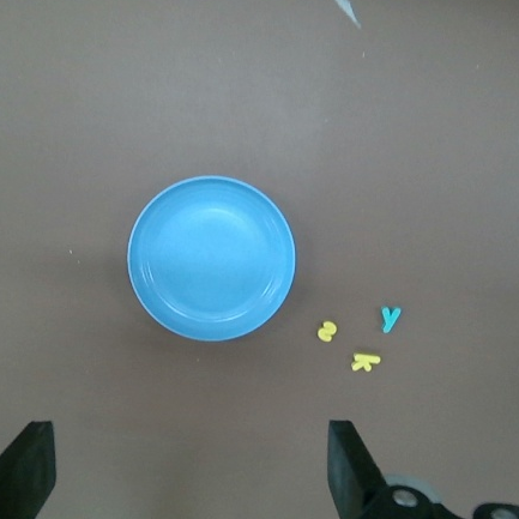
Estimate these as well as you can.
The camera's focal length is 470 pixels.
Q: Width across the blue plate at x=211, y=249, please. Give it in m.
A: The span of the blue plate at x=211, y=249 from edge to edge is 0.195 metres.
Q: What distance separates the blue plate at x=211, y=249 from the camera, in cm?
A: The blue plate at x=211, y=249 lies at roughly 56.6 centimetres from the camera.
